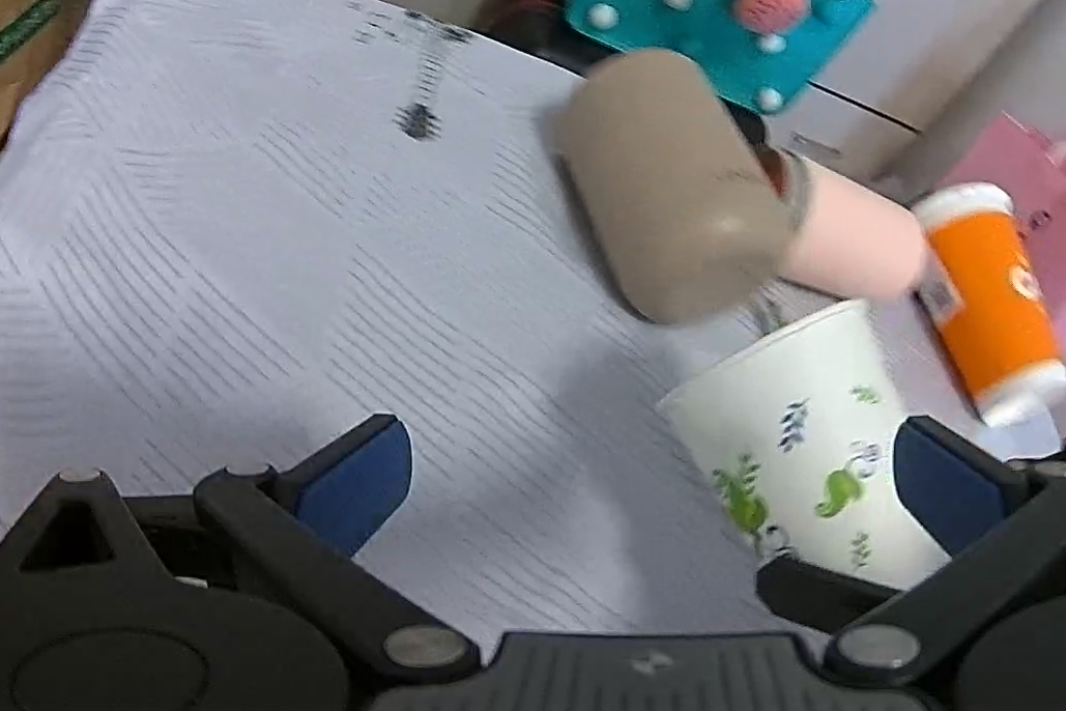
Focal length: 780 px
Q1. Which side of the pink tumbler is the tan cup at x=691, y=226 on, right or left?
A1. left

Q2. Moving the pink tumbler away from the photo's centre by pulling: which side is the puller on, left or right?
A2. right

